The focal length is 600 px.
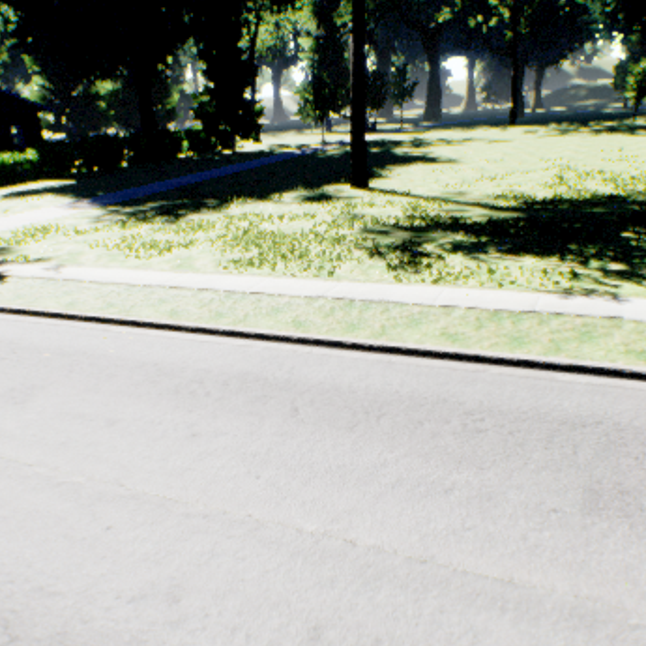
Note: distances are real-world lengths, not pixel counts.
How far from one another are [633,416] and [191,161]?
46.9m

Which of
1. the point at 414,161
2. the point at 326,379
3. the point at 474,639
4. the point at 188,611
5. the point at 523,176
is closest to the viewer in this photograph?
the point at 474,639

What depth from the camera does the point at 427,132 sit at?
220 ft

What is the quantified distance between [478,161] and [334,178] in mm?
8956

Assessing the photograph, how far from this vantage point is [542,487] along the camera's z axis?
5835 millimetres

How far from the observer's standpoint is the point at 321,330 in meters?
10.2

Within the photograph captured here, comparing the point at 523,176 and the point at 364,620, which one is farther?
the point at 523,176

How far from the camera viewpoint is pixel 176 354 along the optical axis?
32.3 ft

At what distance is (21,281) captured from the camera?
14.8 meters

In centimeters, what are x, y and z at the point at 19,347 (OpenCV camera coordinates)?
(-544, 47, 1066)

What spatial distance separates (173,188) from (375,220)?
54.0 feet

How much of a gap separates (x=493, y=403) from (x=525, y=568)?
3.00m

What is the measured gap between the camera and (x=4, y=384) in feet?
29.8

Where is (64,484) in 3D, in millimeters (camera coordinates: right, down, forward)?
(-2835, 1779, 6378)

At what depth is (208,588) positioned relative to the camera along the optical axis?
477 cm

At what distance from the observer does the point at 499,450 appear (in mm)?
6533

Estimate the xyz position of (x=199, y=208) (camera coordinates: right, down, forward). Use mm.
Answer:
(-5036, -4538, 24881)

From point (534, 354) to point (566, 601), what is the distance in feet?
15.5

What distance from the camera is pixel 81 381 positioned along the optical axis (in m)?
9.04

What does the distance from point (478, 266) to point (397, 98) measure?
7206 cm

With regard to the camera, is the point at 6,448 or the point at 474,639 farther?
the point at 6,448

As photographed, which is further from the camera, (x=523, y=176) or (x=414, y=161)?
(x=414, y=161)

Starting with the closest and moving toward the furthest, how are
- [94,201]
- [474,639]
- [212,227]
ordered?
[474,639]
[212,227]
[94,201]
